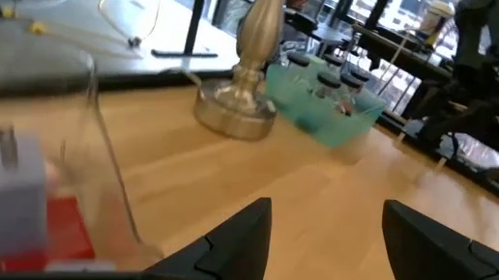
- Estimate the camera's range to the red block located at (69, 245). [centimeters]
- 22.2 centimeters
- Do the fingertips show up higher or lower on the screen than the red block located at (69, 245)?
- higher
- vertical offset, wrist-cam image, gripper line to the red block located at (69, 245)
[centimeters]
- down 8.0 centimeters
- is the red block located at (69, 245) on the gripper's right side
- nope
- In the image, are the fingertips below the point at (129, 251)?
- nope
